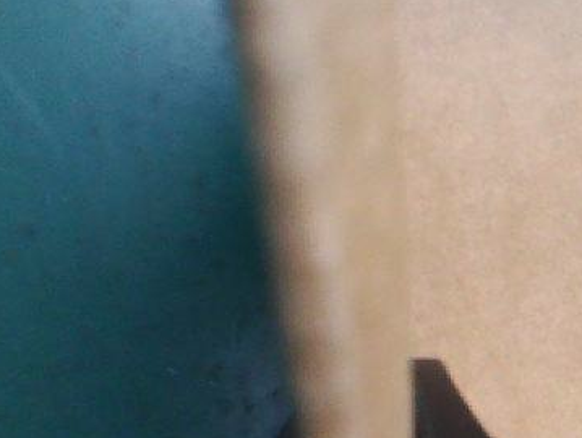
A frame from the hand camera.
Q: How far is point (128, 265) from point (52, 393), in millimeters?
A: about 35 mm
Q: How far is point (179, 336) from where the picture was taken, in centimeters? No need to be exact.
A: about 19 cm
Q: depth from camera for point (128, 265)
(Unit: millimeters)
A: about 186 mm
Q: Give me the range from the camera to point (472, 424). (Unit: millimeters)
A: about 94 mm
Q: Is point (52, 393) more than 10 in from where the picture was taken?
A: nope
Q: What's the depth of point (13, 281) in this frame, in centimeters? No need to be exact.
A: about 19 cm
